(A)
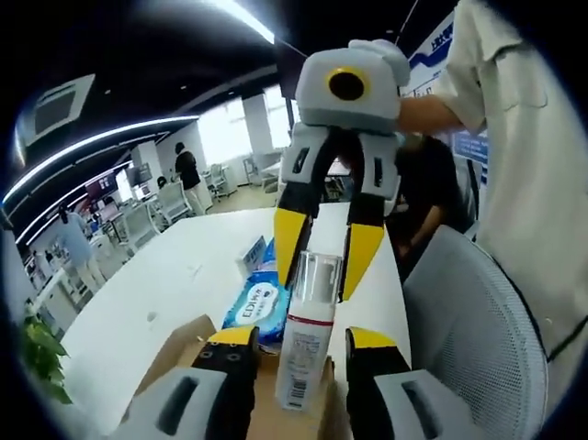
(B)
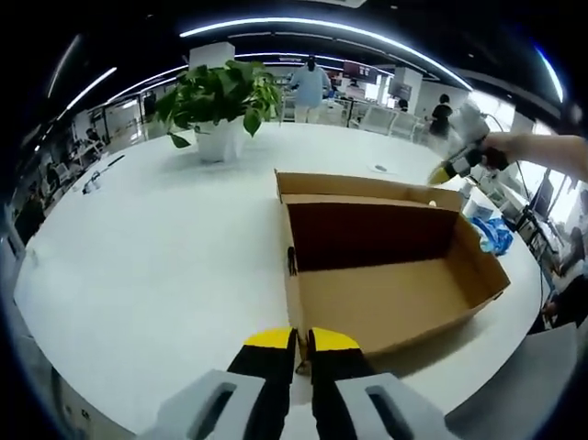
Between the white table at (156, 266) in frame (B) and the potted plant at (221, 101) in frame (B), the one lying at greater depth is the potted plant.
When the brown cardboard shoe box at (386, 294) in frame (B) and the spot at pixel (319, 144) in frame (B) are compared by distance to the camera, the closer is the brown cardboard shoe box at (386, 294) in frame (B).
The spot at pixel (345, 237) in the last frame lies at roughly 9.5 inches from the camera.
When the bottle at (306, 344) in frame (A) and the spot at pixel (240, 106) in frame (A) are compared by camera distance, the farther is the spot at pixel (240, 106) in frame (A).
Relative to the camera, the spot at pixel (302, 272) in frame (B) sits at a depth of 9.7 inches.
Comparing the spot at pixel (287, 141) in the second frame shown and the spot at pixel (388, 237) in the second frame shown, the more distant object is the spot at pixel (287, 141) in the second frame shown.
